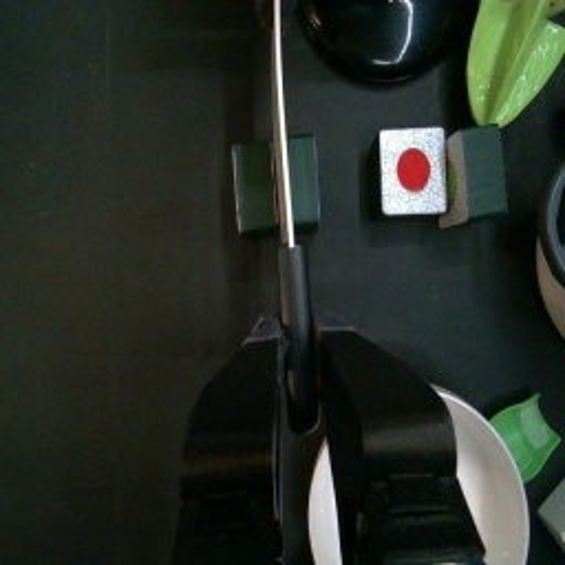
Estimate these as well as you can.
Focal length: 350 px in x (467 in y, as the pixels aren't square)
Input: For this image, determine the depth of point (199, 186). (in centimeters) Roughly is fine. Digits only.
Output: 24
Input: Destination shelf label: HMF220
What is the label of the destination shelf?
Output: The destination shelf label is HMF220.
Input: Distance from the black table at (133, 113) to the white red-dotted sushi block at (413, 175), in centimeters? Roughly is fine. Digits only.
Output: 19
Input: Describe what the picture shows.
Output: A black gripper holds a thin metal tool over a dark surface with sushi-like toy blocks, a white bowl, and some green and black items around it.
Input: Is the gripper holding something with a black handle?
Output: Yes, the gripper is holding a thin tool with a black handle.
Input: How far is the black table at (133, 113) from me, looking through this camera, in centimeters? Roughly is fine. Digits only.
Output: 25
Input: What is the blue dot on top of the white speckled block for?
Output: The dot on the white speckled block is red, not blue.
